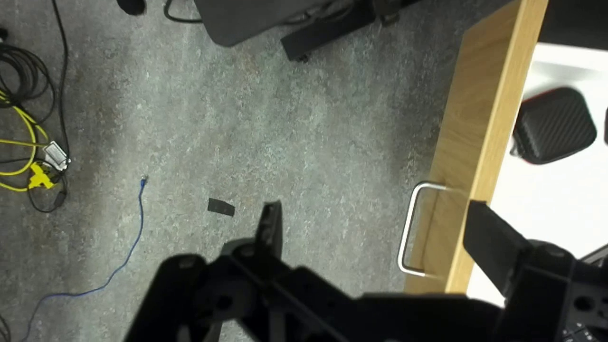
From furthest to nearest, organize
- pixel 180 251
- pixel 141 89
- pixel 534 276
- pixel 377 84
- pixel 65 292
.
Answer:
pixel 65 292, pixel 180 251, pixel 141 89, pixel 377 84, pixel 534 276

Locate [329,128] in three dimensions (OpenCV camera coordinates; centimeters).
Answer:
(7.8, -14.3, 113.4)

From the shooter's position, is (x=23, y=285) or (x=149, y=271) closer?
(x=149, y=271)

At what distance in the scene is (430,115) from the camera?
1079mm

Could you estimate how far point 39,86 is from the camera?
1.260 m

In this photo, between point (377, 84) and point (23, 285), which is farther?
point (23, 285)

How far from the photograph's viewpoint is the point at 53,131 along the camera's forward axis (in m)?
1.290

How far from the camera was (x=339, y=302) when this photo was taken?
3.37 inches

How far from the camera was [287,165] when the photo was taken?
118.2cm

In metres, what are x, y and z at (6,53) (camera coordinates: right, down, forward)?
(-1.065, -0.420, 1.243)

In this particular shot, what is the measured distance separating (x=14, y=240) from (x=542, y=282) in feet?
6.010

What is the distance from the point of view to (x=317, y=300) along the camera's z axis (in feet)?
0.282

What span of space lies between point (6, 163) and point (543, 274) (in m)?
1.746

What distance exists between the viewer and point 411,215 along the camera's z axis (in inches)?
14.87

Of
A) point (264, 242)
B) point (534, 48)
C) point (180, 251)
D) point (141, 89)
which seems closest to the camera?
point (264, 242)

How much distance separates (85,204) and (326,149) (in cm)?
95.3

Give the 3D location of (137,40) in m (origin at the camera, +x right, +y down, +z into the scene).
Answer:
(-0.570, -0.445, 1.178)

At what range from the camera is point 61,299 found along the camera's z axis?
145.0 cm

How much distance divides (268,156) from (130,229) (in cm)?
62.4

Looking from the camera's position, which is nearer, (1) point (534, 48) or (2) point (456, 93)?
(1) point (534, 48)

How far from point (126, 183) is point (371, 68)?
0.967m

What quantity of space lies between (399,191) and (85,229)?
1.196 metres

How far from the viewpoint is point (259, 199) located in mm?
1224
